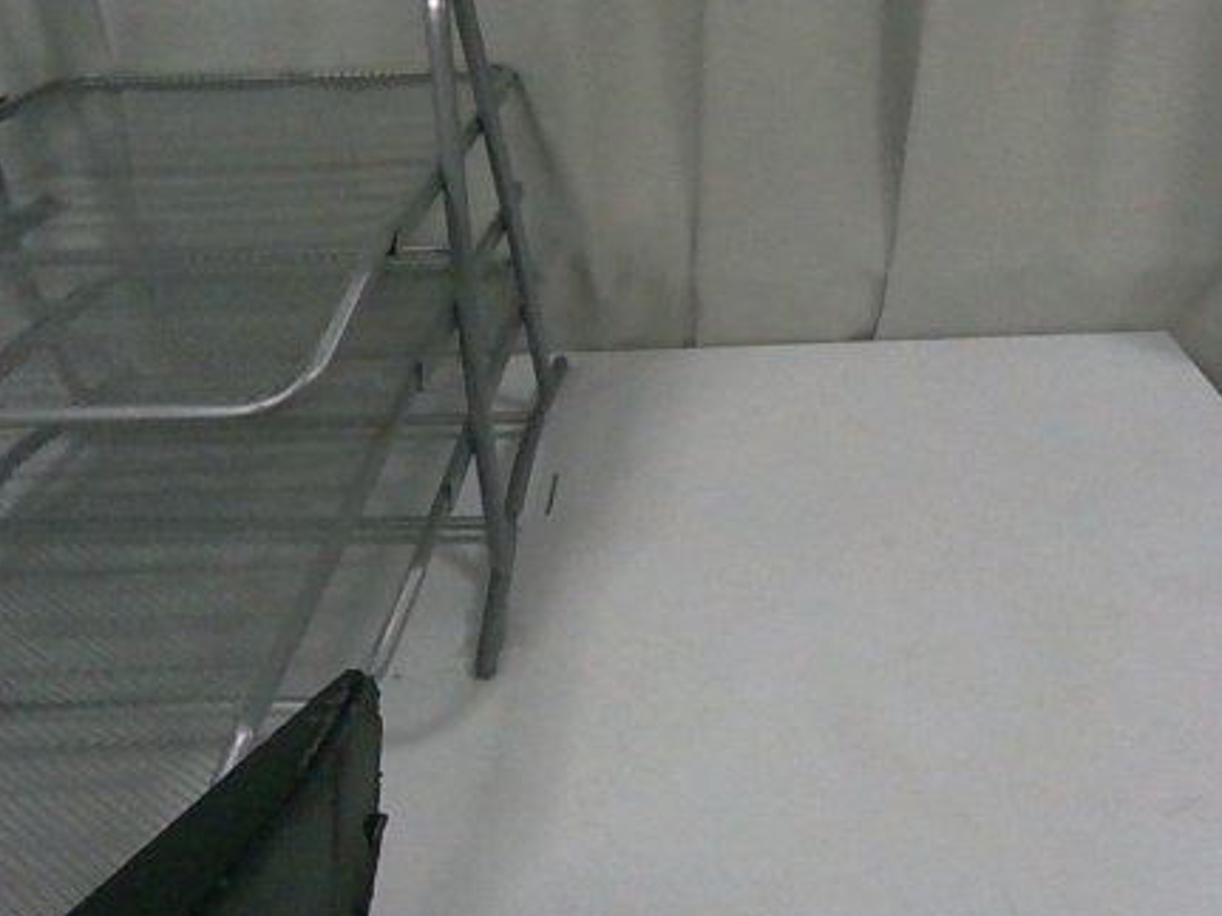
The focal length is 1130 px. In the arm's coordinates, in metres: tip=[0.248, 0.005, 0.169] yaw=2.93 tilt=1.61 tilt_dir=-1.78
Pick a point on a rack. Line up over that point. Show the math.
Rack: pixel (126, 409)
Going straight down, the gripper lands: below the image
Offset right in the image ≈ -0.194 m
Offset up in the image ≈ 0.236 m
Image right, in the arm's axes = (cos(yaw), sin(yaw)) = (cos(2.93), sin(2.93)) = (-0.978, 0.210)
Image up, in the arm's axes = (-sin(yaw), cos(yaw)) = (-0.210, -0.978)
Move = offset right × image right + offset up × image up = -0.194 × (-0.978, 0.210) + 0.236 × (-0.210, -0.978) = (0.140, -0.272) m
New position = tip + move = (0.248, 0.005) + (0.140, -0.272) = (0.388, -0.267) m
Length of the move = √(0.140² + (-0.272)²) = 0.306 m
Lined up already (within 0.02 m)? 0.306 ≥ 0.02, so no
